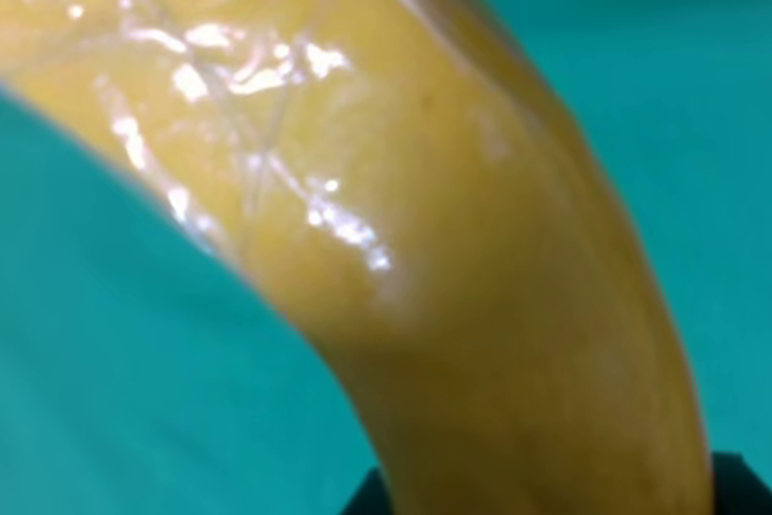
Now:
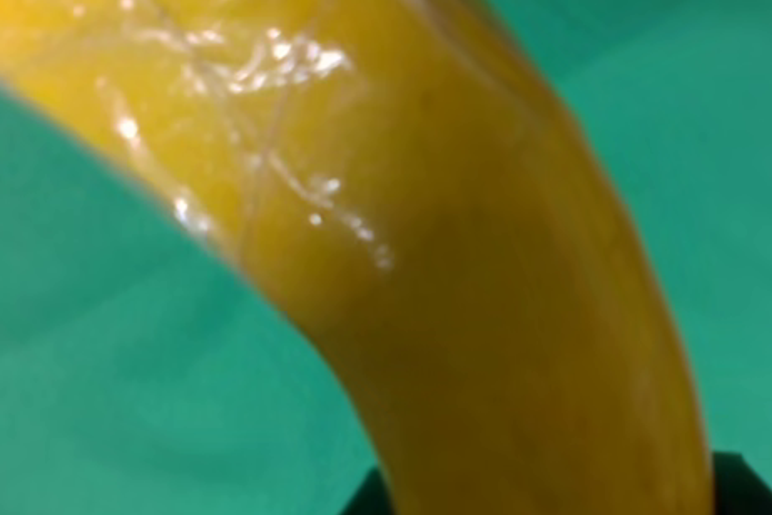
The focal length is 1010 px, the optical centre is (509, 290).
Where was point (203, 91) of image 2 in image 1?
moved
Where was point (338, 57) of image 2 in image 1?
moved
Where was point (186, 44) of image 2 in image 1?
moved
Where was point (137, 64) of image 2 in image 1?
moved
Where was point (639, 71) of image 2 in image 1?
[749, 43]
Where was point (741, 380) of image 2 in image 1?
[748, 374]
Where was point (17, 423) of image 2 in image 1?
[20, 202]
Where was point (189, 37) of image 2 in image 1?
moved
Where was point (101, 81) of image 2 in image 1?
moved
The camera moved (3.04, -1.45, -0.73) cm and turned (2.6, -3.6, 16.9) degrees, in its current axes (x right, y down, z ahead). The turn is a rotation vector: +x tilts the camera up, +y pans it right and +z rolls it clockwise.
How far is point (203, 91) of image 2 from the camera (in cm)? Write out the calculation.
In image 1: it moved, so can't triangulate
Depth ≈ 8.1 cm
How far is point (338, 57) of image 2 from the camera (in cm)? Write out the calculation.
In image 1: it moved, so can't triangulate
Depth ≈ 8.0 cm
